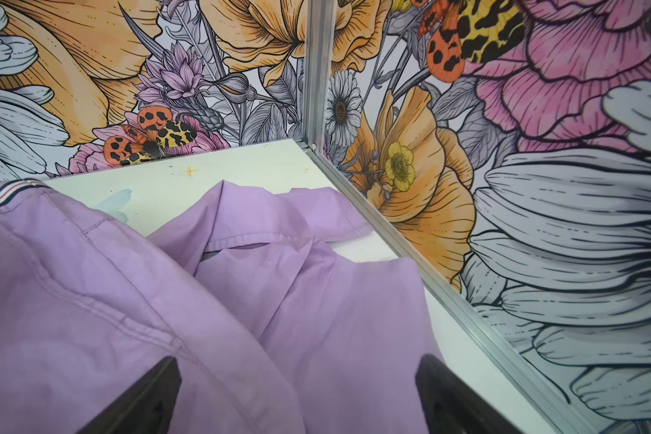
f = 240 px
Query: How big is the gap between the gripper tips and the trousers @ (106, 281) (m)?
Result: 0.128 meters
